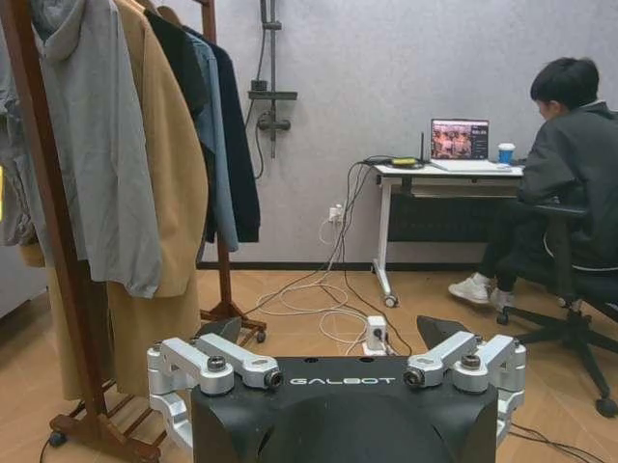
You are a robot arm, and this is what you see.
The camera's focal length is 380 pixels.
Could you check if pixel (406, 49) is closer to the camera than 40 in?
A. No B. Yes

A

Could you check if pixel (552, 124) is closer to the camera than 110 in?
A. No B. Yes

B

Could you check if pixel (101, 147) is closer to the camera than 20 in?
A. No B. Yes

A

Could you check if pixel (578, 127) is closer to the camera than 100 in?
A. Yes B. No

A

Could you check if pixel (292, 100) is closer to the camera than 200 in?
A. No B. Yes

B

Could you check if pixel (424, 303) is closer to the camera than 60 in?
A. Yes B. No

B

